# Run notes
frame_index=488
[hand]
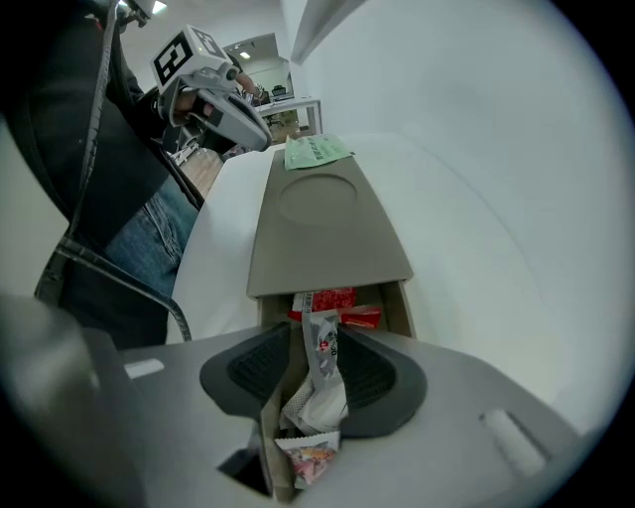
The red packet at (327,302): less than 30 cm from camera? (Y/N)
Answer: Y
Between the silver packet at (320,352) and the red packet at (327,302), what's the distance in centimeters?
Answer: 4.3
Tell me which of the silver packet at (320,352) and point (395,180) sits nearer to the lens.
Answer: silver packet at (320,352)
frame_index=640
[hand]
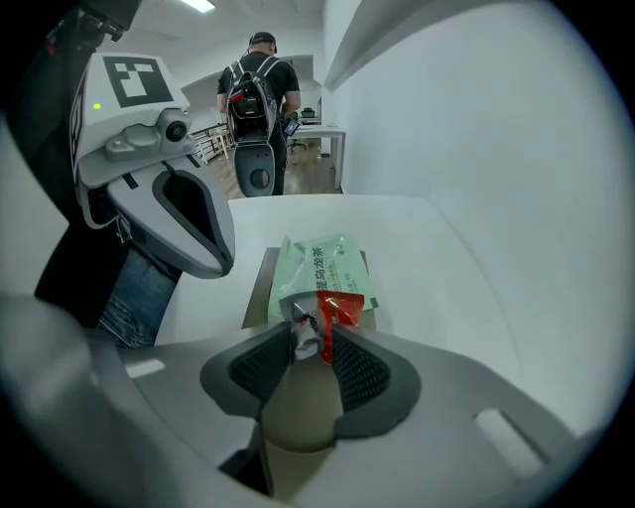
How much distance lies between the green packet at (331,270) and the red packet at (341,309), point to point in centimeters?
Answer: 4.2
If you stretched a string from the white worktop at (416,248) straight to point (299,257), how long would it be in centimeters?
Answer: 23.6
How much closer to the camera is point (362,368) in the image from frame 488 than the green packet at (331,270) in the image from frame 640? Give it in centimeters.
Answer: 7.7
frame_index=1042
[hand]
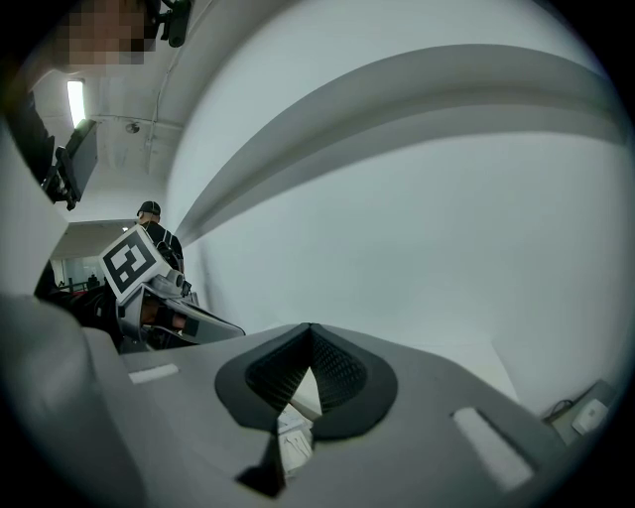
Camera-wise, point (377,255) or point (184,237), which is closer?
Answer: point (377,255)
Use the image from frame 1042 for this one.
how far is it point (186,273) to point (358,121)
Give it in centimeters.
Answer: 280.6
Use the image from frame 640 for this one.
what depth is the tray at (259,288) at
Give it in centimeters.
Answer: 13.8
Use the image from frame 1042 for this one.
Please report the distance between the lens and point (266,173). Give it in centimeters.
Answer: 65.7
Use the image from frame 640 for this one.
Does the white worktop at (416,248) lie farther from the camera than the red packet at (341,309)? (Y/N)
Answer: Y
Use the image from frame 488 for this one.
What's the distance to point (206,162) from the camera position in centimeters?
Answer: 279.5
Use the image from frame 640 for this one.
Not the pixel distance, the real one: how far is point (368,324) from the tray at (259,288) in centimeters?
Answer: 10.5
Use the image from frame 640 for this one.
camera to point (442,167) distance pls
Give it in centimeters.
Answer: 31.0
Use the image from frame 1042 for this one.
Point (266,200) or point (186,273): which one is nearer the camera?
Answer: point (266,200)
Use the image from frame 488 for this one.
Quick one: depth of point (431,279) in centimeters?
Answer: 14.9
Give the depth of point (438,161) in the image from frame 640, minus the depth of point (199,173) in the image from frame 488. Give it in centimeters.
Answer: -221.0
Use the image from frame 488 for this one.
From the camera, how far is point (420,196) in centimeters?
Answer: 22.2
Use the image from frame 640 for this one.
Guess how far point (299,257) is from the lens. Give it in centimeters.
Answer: 15.2
